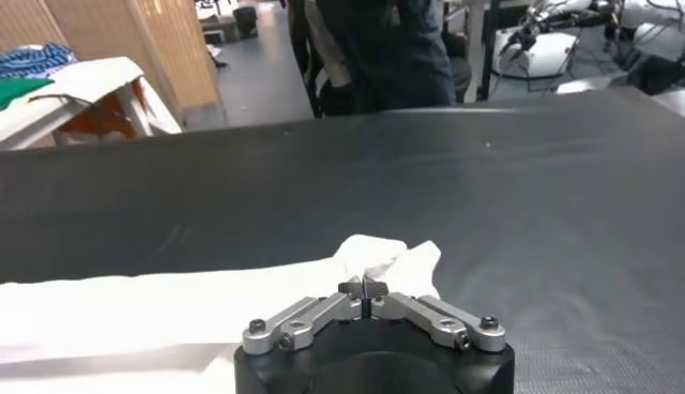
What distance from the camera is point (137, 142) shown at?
585 millimetres

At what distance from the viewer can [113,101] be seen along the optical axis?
1.148 m

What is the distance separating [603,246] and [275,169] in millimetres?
364

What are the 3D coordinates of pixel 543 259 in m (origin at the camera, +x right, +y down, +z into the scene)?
(0.170, 0.049, 0.299)

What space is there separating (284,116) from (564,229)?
2419mm

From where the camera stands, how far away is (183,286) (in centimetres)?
31.3

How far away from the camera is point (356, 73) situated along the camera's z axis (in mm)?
1117

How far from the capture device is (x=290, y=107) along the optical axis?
2.671 meters

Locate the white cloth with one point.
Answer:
(375, 259)

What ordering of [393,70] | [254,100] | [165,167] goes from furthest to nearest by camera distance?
[254,100] → [393,70] → [165,167]

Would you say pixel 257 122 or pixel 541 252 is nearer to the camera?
pixel 541 252

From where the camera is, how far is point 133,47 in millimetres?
1954

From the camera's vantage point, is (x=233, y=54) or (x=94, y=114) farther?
(x=233, y=54)

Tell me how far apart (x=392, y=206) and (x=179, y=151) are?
356 mm

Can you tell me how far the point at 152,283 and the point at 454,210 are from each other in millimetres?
297

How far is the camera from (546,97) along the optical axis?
0.517 meters

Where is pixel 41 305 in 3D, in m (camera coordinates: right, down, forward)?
(-0.262, 0.089, 0.301)

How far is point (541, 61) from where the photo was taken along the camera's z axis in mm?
2318
